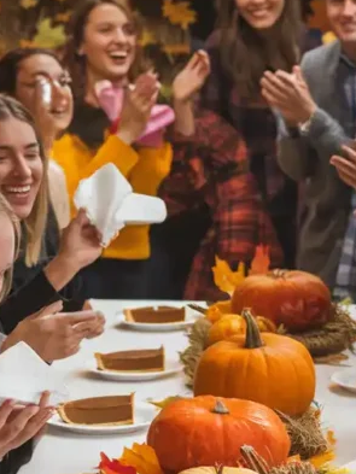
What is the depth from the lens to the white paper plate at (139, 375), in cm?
324.2
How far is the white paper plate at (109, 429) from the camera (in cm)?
273.6
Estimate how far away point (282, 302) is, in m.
3.441
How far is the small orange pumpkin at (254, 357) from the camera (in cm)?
268.4
